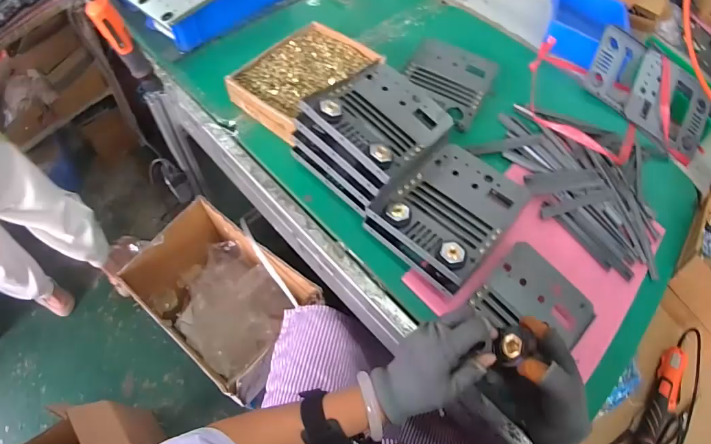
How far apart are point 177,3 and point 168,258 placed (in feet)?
1.842

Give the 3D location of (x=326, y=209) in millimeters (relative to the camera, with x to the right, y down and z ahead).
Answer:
(-40, -17, 576)

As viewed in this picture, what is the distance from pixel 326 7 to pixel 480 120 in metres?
0.568

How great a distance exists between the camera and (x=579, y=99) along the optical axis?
0.707 metres

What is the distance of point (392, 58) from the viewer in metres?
0.725

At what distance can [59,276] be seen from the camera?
3.851 feet

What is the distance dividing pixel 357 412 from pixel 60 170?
159.1 cm

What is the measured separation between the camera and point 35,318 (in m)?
1.160

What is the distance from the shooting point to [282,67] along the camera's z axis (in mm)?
665

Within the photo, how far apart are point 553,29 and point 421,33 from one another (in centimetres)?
30.5

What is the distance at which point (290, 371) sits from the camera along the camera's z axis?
57.6 cm

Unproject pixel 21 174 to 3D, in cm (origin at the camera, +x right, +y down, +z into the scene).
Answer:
(-85.7, -11.6, 83.4)

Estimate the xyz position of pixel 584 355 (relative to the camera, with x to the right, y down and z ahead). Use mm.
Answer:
(308, 176, 480)

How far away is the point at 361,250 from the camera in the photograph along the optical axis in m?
0.552

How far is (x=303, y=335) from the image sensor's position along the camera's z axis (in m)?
0.609

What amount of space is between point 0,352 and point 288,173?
4.516ft

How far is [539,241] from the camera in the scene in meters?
0.547

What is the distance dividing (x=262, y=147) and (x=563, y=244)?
473 mm
